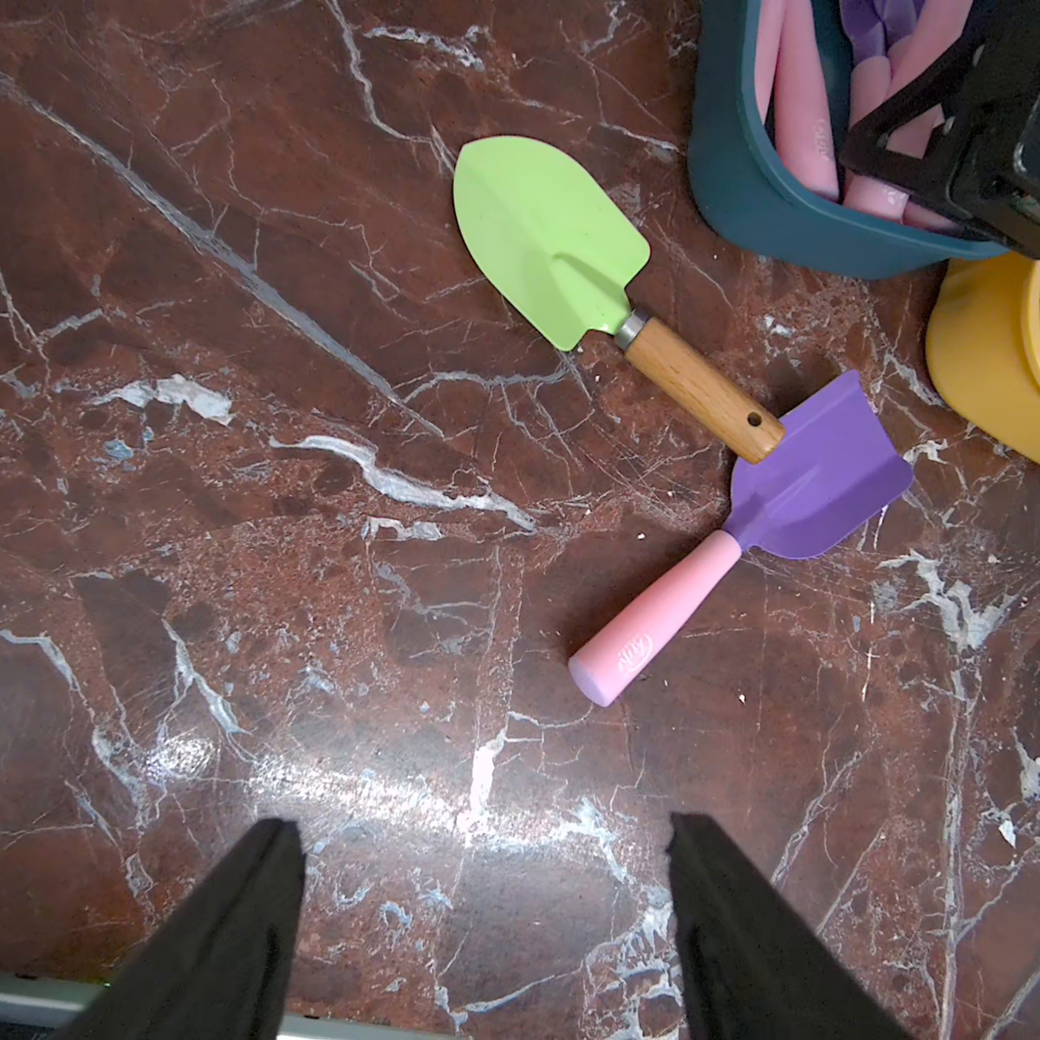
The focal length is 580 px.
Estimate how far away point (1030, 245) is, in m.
0.223
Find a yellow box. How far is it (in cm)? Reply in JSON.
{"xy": [984, 348], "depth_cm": 28.5}
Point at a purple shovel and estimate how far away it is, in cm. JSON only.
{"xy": [800, 500], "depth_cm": 30.3}
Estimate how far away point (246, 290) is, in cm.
25.6
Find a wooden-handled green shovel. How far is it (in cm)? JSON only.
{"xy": [551, 240], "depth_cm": 28.0}
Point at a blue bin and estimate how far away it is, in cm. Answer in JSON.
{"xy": [754, 200], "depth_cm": 25.9}
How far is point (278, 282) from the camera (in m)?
0.258
